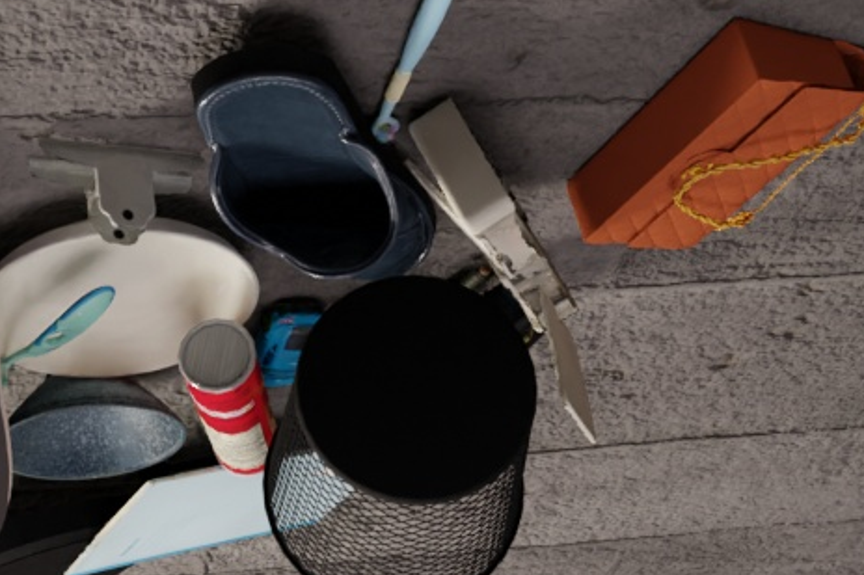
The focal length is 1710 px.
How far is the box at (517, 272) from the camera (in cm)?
99.9
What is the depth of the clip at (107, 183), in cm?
99.3
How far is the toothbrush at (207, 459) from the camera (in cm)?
136.8
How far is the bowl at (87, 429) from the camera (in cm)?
120.8
